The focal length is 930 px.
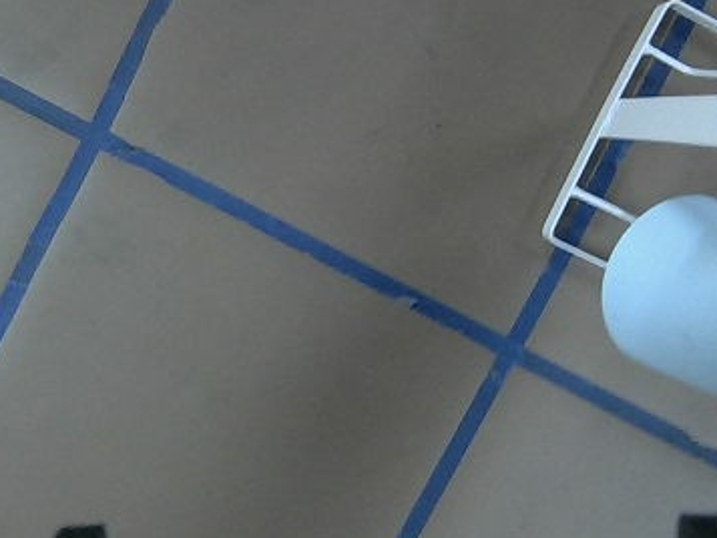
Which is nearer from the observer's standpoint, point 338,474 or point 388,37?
point 388,37

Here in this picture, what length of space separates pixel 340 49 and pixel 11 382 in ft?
0.778

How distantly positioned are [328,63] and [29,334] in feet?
0.668

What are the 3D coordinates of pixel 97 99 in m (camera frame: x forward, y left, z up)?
(0.454, 0.130, 0.084)

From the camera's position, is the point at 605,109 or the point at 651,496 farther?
the point at 651,496

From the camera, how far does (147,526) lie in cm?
48.8

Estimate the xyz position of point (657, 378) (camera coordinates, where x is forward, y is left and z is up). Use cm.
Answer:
(49.4, -15.4, -5.6)

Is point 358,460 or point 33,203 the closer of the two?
point 33,203

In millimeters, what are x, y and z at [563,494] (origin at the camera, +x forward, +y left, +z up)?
(500, -106, -117)

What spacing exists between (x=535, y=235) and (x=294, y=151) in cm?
12.9

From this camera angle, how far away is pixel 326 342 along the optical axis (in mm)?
480

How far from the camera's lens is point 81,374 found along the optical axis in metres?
0.474

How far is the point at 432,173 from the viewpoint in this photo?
1.544ft

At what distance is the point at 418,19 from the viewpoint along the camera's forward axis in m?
0.458

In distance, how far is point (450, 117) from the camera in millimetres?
467

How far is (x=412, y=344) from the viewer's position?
19.01 inches

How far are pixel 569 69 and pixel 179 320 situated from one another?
233 millimetres

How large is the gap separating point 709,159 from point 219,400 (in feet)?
0.909

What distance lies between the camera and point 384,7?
45.6cm

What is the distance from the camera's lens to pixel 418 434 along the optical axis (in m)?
0.490

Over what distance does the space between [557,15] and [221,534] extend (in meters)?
0.315
